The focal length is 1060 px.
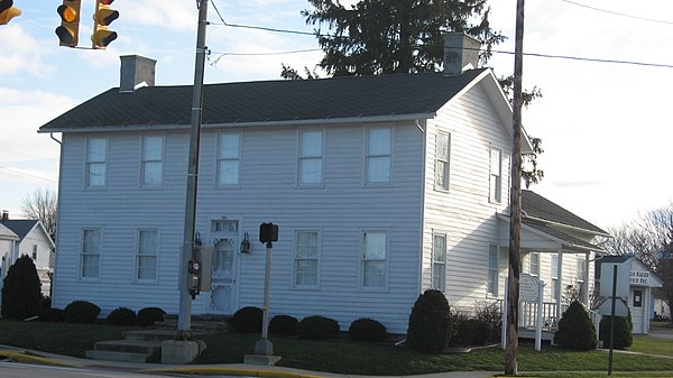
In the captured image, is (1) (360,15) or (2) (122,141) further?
(1) (360,15)

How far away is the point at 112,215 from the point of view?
33594mm

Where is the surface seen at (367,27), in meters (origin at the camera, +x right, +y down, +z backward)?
(1.40, -7.36, -48.31)

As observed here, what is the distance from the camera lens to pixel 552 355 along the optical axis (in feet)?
94.7

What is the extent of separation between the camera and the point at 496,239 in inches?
1313

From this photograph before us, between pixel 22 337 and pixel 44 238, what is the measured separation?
173 ft

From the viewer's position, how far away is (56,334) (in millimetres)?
28359

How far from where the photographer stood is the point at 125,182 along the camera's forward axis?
33.6m

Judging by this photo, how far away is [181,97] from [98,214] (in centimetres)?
481

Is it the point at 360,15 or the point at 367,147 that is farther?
the point at 360,15

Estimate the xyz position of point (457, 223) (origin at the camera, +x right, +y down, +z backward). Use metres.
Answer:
(3.51, 1.01, -30.89)

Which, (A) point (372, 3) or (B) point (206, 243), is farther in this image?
(A) point (372, 3)

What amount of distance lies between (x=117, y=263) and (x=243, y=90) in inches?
276

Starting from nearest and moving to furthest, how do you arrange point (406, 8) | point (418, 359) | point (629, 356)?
1. point (418, 359)
2. point (629, 356)
3. point (406, 8)

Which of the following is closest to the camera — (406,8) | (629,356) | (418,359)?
(418,359)

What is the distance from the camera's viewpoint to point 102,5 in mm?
15898

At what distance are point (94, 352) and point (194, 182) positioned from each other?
548 cm

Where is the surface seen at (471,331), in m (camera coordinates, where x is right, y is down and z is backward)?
(3.71, 3.91, -29.12)

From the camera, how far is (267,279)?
24.6 m

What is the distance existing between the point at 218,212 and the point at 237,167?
1.47 meters

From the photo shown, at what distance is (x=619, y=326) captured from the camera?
33562mm

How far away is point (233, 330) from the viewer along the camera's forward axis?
99.0ft

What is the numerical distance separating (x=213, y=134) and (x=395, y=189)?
6376 mm
